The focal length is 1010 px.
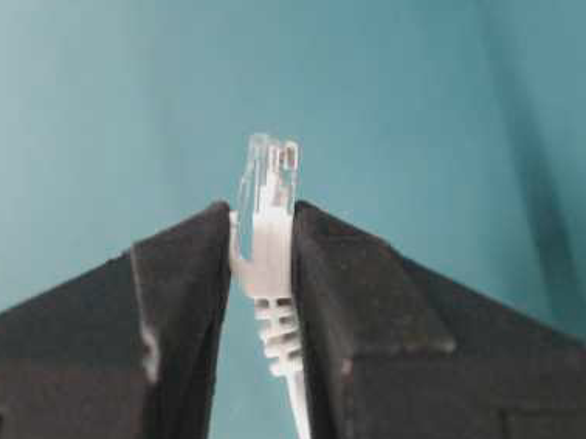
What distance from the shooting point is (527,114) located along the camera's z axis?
0.23 metres

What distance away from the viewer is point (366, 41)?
0.771 feet

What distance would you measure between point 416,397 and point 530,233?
159 mm

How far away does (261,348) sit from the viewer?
24.1 cm

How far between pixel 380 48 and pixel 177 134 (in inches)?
2.05

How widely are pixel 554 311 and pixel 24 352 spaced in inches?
6.74

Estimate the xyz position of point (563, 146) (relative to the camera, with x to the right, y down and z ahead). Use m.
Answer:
(0.062, -0.017, 0.232)

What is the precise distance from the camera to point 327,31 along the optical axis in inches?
9.29

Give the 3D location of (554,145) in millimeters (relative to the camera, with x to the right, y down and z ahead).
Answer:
(60, -17, 232)

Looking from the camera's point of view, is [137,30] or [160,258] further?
[137,30]

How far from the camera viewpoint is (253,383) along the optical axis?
242mm

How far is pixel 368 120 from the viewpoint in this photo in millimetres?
236

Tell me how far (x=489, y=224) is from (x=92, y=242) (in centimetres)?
9.5

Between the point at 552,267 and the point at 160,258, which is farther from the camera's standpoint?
the point at 552,267

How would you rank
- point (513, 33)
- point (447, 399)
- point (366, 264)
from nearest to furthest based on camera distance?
point (447, 399) < point (366, 264) < point (513, 33)

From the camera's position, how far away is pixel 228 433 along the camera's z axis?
0.24 meters

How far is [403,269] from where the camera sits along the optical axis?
10.9cm

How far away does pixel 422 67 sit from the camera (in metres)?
0.23

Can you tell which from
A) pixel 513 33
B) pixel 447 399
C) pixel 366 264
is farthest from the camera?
pixel 513 33

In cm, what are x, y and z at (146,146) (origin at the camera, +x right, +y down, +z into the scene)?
(-3.5, -1.8, 24.2)

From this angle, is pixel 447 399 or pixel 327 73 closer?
pixel 447 399

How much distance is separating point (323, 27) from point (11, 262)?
0.311 feet

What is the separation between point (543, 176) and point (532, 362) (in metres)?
0.15
